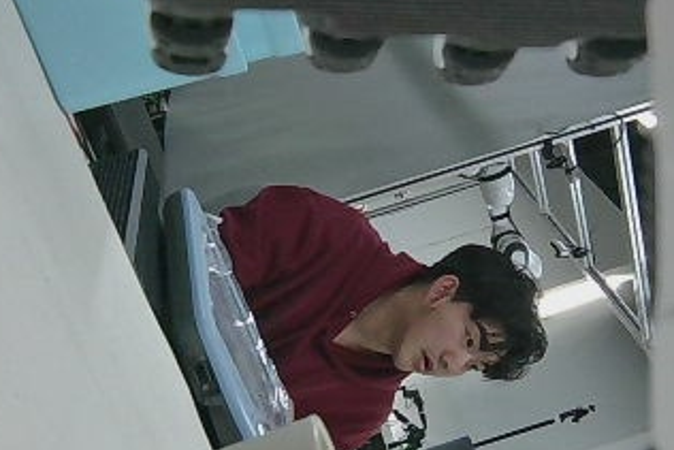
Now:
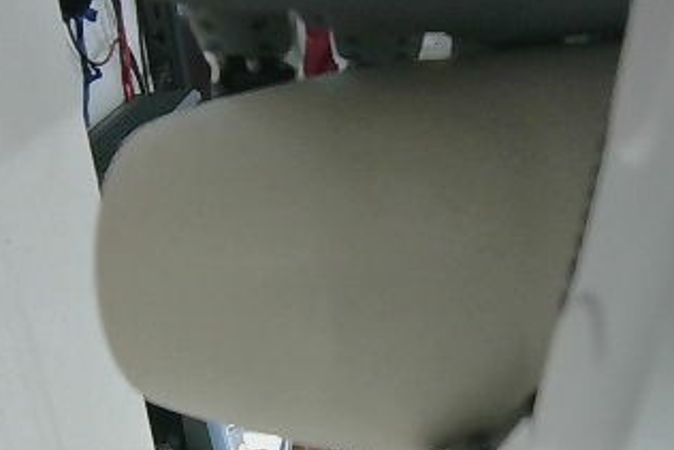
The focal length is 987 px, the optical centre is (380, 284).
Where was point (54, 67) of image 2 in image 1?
[97, 194]
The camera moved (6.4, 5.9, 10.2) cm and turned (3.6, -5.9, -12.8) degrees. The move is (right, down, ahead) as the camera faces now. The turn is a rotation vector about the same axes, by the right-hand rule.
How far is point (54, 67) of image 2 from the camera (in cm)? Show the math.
Match in image 1: (97, 194)
Lens distortion: small
Corrected for the turn = (97, 194) rotated by (-3.6, 5.9, 12.8) degrees = (224, 210)
Disparity in x = 224 - 54 = 170 px
Pixels from centre = 224 - 380 = -156 px
Depth = (focal length * move right - pixels from centre * move ahead) / disparity = (987 * 6.4 - (-156) * 10.2) / 170 = (6316.8 - (-1591.2)) / 170 = 7908 / 170 = 46.5 cm
